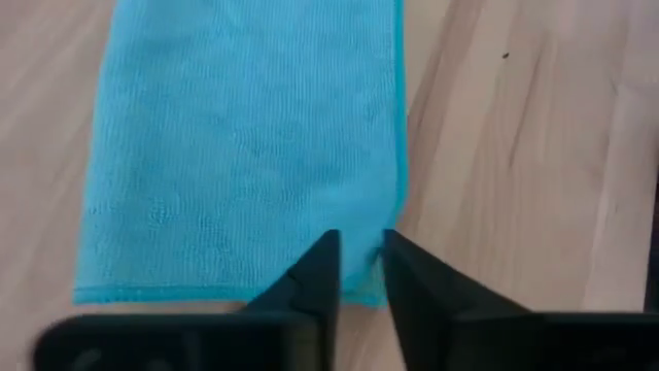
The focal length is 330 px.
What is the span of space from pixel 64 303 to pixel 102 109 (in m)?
0.08

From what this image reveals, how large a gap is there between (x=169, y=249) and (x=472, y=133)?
0.17m

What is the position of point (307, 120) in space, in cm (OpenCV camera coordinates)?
(-1.3, -3.5, 17.0)

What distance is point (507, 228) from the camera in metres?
0.19

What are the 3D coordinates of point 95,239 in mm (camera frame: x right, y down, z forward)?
(-96, 21, 134)

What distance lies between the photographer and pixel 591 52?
0.783ft

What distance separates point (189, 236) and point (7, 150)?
8.4cm

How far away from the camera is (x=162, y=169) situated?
147mm

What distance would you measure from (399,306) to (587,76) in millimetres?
243

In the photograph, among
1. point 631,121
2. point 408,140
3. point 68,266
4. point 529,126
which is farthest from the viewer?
point 631,121

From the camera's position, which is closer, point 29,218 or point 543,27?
point 29,218

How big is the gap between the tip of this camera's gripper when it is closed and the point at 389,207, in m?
0.06

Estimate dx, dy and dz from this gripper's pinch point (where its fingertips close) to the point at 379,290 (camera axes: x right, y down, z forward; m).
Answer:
(0.012, 0.029, 0.047)

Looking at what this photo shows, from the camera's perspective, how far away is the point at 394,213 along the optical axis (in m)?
0.17

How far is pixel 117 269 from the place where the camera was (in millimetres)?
133

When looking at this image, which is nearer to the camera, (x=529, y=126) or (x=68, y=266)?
(x=68, y=266)

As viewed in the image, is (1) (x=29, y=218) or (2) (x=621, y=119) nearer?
(1) (x=29, y=218)

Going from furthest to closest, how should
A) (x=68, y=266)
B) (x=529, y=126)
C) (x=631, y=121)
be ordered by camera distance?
(x=631, y=121), (x=529, y=126), (x=68, y=266)

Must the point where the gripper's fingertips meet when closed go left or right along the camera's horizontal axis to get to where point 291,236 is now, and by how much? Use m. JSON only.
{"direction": "left", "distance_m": 0.029}

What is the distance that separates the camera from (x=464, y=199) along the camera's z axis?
0.615 feet

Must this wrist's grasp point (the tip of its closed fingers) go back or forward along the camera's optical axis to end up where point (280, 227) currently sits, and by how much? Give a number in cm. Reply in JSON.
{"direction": "forward", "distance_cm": 4.4}

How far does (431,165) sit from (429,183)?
1.1 cm

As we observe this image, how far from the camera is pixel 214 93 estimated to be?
0.530 feet

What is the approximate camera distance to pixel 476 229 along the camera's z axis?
0.18 meters

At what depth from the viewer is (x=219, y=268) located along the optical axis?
0.465 feet

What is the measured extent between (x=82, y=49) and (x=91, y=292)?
0.364ft

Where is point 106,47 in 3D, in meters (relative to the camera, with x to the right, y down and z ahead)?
(-0.106, -0.066, 0.154)
